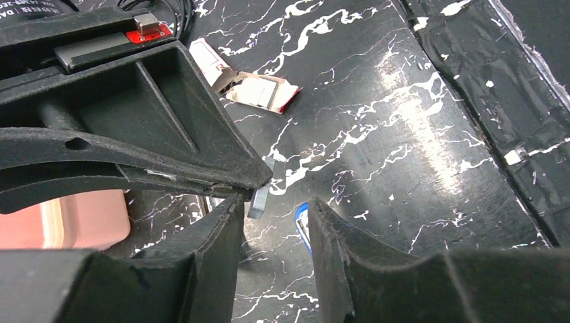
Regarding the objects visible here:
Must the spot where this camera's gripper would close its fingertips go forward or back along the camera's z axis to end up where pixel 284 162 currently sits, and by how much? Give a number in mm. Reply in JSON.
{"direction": "forward", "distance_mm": 187}

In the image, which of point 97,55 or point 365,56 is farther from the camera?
point 365,56

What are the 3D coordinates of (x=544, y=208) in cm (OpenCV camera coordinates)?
(23.3, 3.9, 25.3)

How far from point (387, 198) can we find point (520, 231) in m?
0.114

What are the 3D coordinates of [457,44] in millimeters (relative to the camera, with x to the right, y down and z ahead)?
(183, -123, 295)

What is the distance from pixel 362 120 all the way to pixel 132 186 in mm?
244

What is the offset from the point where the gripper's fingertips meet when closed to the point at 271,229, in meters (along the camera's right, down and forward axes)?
(-0.007, 0.056, 0.181)

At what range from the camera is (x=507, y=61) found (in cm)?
27.8

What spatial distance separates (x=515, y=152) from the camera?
0.872ft

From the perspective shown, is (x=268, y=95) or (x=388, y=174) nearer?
(x=388, y=174)

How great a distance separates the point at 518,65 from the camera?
0.274 meters

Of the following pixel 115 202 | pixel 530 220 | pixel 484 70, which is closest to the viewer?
pixel 530 220

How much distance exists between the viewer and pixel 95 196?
350 millimetres

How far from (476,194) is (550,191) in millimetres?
58

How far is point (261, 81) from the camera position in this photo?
35.5 centimetres

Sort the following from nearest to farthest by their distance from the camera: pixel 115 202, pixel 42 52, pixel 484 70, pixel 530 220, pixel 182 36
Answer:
pixel 42 52 → pixel 530 220 → pixel 484 70 → pixel 115 202 → pixel 182 36

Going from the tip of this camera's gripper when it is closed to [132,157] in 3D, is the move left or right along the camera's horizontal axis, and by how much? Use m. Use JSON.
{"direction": "left", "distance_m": 0.058}

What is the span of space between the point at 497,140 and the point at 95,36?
32.3 cm

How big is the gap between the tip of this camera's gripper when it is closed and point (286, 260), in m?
0.192

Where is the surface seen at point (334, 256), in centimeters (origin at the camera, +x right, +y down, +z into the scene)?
(1.4, 2.4, 7.5)

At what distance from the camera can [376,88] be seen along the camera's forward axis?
12.37 inches

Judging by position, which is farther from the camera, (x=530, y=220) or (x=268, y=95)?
(x=268, y=95)

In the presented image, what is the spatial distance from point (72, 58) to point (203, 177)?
2.72 inches

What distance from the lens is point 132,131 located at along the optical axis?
0.418 ft

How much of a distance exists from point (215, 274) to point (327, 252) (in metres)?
0.033

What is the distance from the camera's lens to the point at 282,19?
0.366m

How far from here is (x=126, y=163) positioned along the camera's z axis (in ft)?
0.399
